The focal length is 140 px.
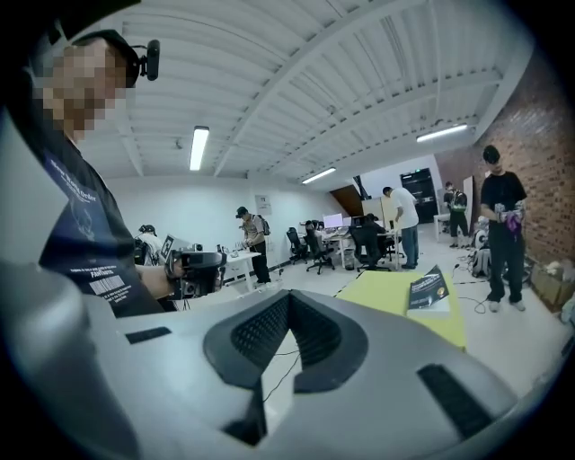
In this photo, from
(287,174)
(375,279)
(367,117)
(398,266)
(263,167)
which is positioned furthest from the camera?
(287,174)

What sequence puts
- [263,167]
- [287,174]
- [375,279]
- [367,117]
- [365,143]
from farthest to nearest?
[287,174], [263,167], [365,143], [367,117], [375,279]

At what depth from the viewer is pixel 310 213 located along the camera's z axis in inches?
207.40

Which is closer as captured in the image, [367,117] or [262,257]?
[367,117]

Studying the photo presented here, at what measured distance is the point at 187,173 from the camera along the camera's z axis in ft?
9.169

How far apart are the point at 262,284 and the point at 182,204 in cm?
260.1

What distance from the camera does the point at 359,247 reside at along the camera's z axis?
229.7cm

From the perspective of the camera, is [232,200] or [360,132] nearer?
[360,132]

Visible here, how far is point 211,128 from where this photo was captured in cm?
183.5

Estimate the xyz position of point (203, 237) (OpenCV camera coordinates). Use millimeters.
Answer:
(-2017, 296, 2885)

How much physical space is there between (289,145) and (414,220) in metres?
3.011

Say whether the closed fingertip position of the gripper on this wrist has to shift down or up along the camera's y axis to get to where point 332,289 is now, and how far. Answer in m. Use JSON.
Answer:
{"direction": "down", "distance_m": 1.076}

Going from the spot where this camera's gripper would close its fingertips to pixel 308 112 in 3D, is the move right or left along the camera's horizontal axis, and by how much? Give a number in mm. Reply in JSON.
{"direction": "right", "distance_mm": 342}

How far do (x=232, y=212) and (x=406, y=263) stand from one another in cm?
418.8

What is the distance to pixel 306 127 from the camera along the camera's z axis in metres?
2.279

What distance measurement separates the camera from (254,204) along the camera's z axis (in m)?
3.759

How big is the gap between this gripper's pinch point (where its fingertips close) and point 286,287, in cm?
276.9

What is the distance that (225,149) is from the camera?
2381 mm

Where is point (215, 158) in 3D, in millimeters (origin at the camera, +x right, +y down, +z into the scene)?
(-1725, -1562, 2758)

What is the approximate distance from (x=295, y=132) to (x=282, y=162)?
3.801 feet

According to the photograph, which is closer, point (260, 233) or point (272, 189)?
point (260, 233)

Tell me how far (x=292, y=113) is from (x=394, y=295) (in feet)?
8.711

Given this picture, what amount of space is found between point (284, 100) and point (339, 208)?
5.696 meters

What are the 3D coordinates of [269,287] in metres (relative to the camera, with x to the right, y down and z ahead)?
(-0.389, 1.238, 2.508)

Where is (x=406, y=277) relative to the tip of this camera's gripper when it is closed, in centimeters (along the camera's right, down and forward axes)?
(79.5, 29.6, 59.8)

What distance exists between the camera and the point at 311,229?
10.152 feet

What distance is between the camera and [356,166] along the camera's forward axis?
4.080 m
